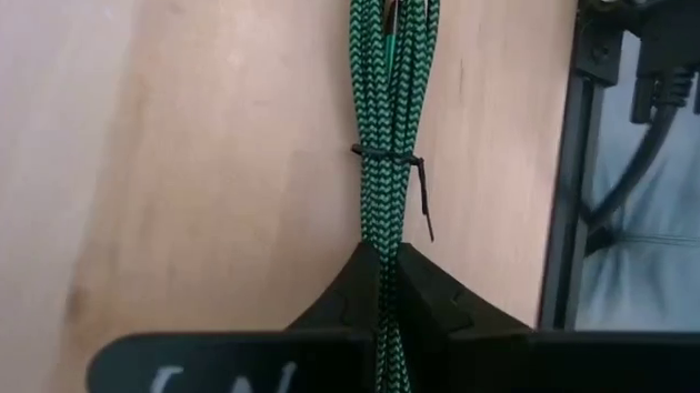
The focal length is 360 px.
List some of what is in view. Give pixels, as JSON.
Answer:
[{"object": "bundled green braided USB cable", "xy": [392, 108]}, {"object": "black tie", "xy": [396, 163]}]

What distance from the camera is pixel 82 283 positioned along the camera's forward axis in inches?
3.24

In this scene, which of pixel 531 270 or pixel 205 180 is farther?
pixel 531 270

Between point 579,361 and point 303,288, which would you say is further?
point 303,288

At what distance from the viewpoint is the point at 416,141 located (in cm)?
10.9

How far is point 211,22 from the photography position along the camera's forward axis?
0.294ft

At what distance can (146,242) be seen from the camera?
8.6 centimetres

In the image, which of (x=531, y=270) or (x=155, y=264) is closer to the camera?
(x=155, y=264)

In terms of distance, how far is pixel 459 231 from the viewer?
11.4cm

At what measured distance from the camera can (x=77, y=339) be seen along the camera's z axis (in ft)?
0.270

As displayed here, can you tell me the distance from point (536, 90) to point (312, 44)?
0.255ft

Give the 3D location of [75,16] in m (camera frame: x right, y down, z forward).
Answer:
(-0.062, -0.040, 0.081)

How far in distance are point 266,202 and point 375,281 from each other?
36mm

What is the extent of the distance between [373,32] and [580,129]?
88 mm

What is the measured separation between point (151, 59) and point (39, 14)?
2.3 centimetres

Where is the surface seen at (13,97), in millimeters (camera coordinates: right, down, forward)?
(-73, -21, 78)

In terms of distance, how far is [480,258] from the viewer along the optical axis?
0.117 m

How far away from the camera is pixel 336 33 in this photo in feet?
0.326
